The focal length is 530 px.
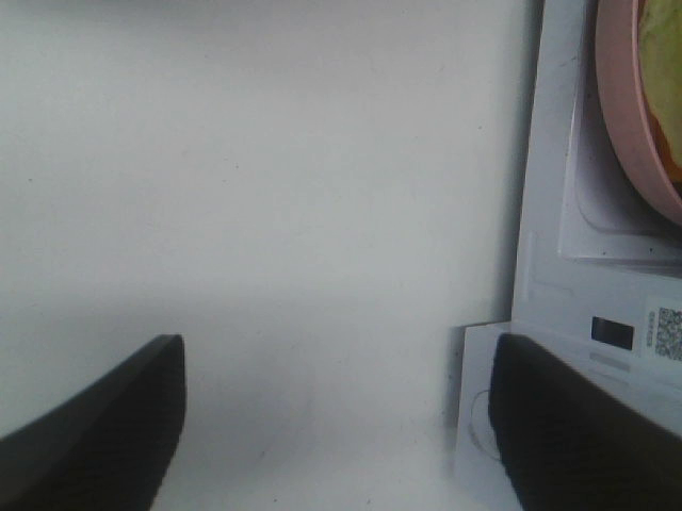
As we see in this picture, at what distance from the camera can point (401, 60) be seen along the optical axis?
28.8 cm

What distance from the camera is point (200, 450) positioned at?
258mm

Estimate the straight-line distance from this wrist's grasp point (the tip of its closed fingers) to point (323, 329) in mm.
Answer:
164

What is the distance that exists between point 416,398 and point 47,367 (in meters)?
0.195

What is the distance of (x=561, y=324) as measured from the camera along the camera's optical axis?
252mm

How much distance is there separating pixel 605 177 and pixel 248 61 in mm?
201

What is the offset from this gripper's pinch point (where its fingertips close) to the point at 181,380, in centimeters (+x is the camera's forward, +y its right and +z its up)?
(-0.4, -3.5, 0.0)

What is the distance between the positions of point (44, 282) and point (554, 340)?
22.8cm

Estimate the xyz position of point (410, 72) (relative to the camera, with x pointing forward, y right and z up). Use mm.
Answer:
(291, 38, 89)

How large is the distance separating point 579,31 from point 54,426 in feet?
0.960

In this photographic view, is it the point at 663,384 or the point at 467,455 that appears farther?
the point at 467,455

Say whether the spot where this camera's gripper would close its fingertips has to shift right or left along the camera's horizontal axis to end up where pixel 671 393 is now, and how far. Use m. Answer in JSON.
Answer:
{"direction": "right", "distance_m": 0.127}

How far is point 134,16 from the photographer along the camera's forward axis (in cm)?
22.7

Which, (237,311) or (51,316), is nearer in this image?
(51,316)

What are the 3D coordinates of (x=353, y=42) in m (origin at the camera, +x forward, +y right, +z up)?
(0.274, 0.006, 0.099)

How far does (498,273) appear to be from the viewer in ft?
1.099

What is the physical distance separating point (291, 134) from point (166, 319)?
10.6 centimetres

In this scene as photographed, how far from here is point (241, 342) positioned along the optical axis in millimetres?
262

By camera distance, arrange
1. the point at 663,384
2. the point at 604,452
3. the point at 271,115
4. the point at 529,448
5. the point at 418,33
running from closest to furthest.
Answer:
1. the point at 604,452
2. the point at 529,448
3. the point at 663,384
4. the point at 271,115
5. the point at 418,33

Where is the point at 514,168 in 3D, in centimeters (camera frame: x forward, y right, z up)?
(33.1, 10.7, 4.1)

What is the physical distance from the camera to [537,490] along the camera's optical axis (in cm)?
10.0

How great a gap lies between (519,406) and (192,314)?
0.582 feet

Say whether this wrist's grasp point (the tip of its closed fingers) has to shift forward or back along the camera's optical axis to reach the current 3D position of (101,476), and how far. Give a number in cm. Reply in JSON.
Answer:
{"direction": "back", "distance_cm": 4.1}

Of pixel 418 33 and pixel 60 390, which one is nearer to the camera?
pixel 60 390

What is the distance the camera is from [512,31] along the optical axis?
318 millimetres

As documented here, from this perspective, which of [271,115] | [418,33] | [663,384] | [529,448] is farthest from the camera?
[418,33]

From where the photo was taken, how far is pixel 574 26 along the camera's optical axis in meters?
0.281
